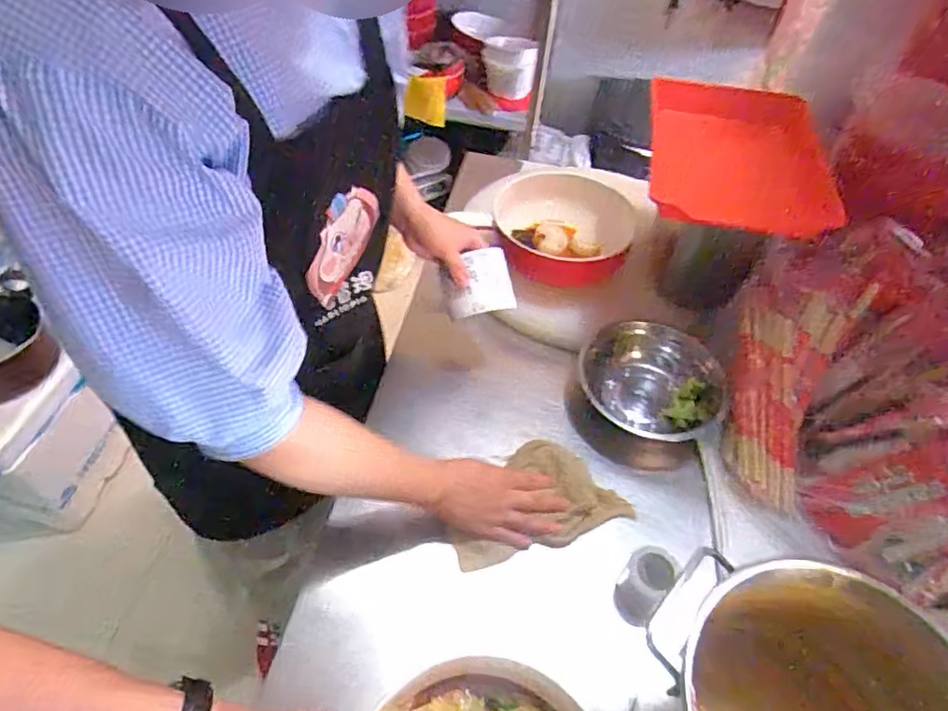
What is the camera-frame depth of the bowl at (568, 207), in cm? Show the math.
Edges: (493, 219), (637, 219)
Physical span across the view ≈ 21.8 cm
Span in pixels = 637 − 493 = 144 px
Focal length ≈ 580 px
Distance = focal length × physical span ÷ span in pixels = 580 × 21.8 ÷ 144 = 87.8 cm
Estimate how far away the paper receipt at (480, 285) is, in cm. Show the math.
Edges: (443, 289), (510, 275)
Physical span across the view ≈ 8.6 cm
Span in pixels = √((510 − 443)² + (289 − 275)²) = 68 px
Distance = focal length × physical span ÷ span in pixels = 580 × 8.6 ÷ 68 = 73.4 cm
